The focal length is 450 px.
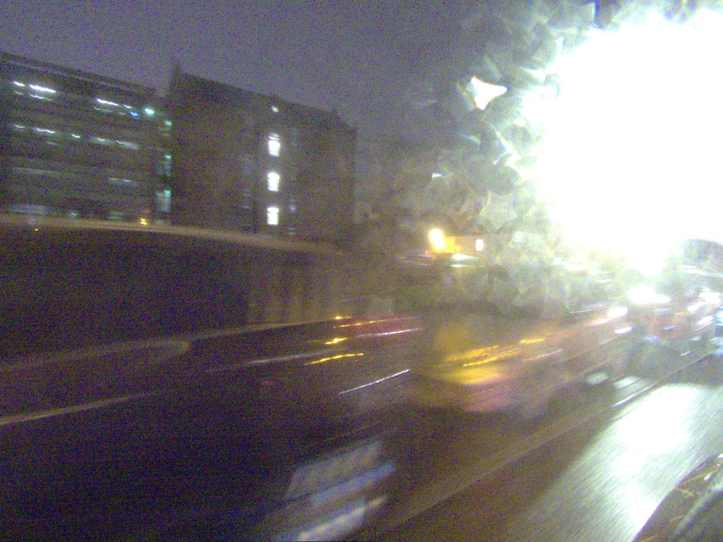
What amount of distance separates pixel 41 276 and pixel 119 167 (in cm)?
4499

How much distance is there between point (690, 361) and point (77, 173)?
1735 inches

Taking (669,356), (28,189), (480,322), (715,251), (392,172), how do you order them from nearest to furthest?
(480,322)
(669,356)
(392,172)
(28,189)
(715,251)

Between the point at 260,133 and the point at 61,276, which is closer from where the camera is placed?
the point at 61,276

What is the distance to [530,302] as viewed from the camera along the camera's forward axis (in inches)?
207

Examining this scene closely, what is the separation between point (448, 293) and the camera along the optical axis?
5.86m

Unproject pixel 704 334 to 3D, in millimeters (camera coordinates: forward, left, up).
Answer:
(10301, -7406, -1308)

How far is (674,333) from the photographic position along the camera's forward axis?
811cm

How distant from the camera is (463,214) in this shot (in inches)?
559

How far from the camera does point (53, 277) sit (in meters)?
1.48

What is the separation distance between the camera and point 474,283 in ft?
19.7

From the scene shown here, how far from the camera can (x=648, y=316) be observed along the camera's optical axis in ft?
26.8

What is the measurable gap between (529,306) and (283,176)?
159ft

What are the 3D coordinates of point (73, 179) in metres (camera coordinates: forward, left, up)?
(37.79, 25.40, 7.81)

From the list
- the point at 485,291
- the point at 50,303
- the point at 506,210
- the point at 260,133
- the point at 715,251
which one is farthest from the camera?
the point at 506,210

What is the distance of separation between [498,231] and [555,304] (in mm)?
62844

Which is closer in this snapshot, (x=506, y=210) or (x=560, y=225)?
(x=560, y=225)

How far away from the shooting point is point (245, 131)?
194cm

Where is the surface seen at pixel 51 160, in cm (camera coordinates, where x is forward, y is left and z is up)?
(3662, 2659, 914)

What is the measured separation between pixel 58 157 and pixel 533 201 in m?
56.7

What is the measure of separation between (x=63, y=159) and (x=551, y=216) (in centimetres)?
5670

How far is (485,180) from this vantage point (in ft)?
48.0

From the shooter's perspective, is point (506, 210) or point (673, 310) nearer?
point (673, 310)
